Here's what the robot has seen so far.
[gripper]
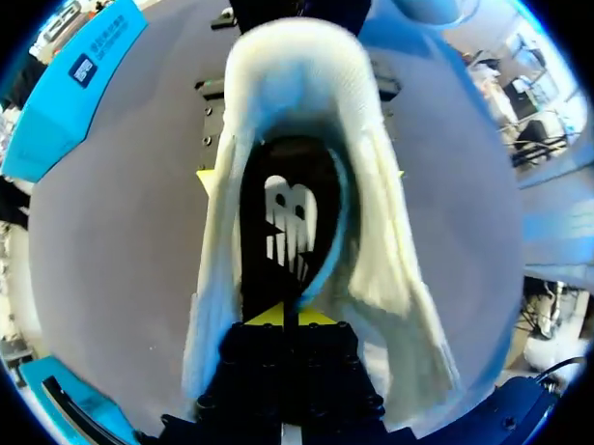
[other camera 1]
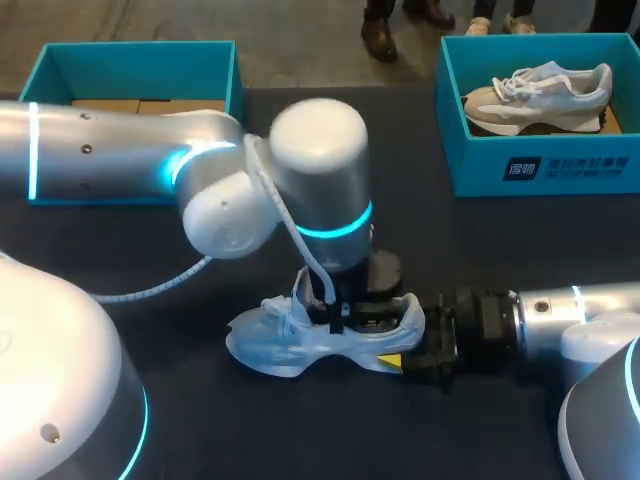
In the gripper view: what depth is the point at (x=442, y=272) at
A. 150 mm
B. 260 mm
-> A
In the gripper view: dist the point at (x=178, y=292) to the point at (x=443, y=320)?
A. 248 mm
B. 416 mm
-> A
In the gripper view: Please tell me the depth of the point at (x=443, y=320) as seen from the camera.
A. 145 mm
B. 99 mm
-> A
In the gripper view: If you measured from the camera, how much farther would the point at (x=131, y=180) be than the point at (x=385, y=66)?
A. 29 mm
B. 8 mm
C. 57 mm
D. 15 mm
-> C
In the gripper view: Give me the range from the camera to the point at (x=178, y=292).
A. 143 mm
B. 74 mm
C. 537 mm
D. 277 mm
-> A
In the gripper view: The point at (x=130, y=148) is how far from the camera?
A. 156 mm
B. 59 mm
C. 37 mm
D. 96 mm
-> A
